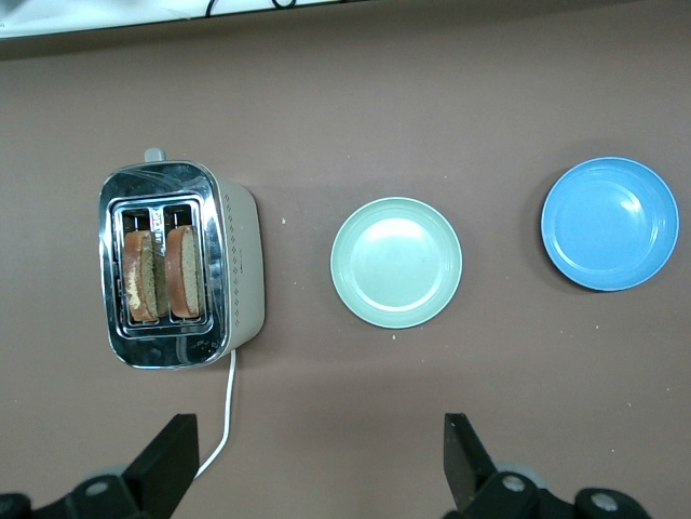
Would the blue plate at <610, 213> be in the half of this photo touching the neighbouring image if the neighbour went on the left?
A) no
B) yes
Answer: A) no
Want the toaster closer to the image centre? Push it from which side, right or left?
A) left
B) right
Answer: A) left
